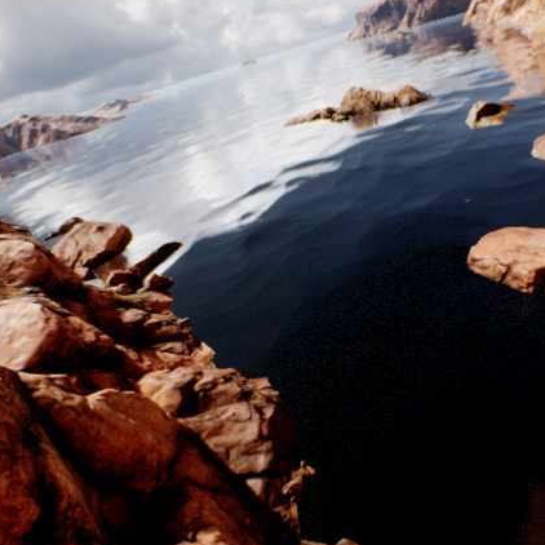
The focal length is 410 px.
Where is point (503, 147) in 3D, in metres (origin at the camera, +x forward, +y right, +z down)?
(23.17, 13.52, -7.30)

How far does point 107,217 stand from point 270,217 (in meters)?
18.1

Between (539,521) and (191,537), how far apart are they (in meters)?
6.07

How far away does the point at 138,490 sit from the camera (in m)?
7.13

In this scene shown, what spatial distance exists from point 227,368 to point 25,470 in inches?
352

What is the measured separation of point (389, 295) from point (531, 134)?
1726 centimetres

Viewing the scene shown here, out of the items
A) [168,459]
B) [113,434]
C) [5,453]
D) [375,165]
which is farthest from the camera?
[375,165]

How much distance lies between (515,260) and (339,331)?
6.15 metres

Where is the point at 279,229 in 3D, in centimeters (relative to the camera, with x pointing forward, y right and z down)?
(2284, 49, -233)

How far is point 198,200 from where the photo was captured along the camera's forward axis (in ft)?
108

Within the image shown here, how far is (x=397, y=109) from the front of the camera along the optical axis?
41079mm

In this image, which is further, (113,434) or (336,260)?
(336,260)

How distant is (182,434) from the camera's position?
9.15 metres

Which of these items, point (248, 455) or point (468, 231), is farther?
point (468, 231)

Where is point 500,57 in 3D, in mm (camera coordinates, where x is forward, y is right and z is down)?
(49885, 28439, -26720)

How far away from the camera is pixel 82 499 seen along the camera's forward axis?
5.07 m

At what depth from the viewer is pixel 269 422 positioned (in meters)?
9.94

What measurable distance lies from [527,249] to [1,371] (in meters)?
14.2

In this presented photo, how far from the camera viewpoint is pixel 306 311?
49.3 feet

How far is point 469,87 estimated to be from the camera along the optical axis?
1581 inches

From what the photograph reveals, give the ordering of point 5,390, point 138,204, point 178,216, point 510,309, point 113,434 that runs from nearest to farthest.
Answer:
point 5,390 → point 113,434 → point 510,309 → point 178,216 → point 138,204

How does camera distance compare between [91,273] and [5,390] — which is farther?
[91,273]

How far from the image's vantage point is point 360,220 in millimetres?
20552
